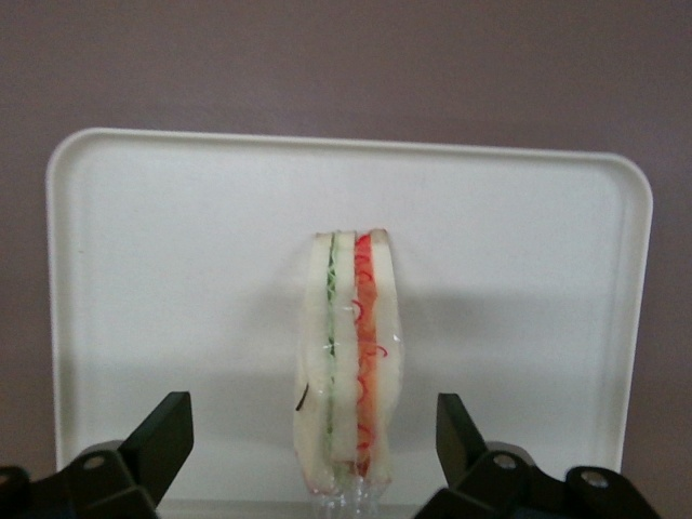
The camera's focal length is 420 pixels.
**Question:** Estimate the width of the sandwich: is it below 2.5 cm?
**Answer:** no

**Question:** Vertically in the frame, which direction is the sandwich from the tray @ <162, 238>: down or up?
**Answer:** down

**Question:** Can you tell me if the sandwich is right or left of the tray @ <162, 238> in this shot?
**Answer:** right

